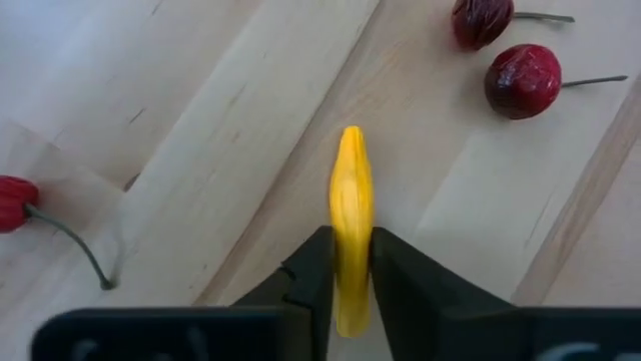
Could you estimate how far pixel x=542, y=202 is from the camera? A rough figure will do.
12 cm
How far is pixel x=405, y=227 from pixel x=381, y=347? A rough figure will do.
4 cm
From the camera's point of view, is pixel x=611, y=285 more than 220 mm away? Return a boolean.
false
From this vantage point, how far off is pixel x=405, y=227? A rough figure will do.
11 cm
